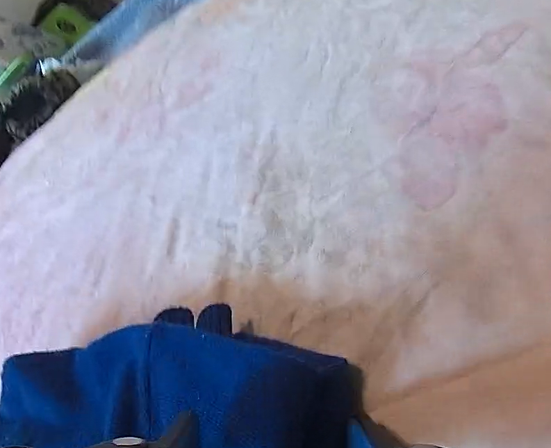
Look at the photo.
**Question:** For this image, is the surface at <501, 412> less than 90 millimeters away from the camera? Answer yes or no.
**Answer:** no

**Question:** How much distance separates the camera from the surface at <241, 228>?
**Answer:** roughly 261 millimeters

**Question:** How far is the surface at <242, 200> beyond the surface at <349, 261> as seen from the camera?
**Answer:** roughly 73 millimeters

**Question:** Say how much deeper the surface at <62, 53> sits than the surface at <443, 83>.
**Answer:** roughly 1992 millimeters

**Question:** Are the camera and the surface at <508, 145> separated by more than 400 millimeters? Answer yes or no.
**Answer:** no

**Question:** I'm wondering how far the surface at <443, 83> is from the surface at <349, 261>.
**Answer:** roughly 97 millimeters

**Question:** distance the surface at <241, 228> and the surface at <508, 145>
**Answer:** roughly 136 millimeters

